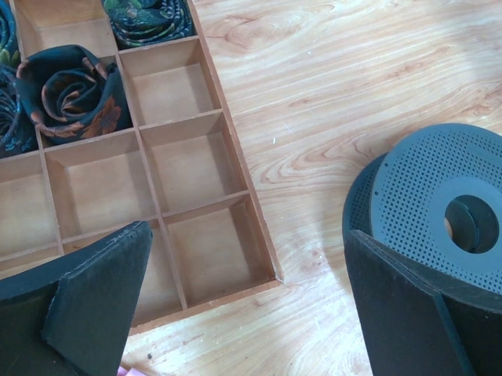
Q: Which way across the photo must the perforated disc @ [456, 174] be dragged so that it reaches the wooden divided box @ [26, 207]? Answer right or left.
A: Left
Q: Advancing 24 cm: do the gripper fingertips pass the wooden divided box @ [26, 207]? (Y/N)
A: Y
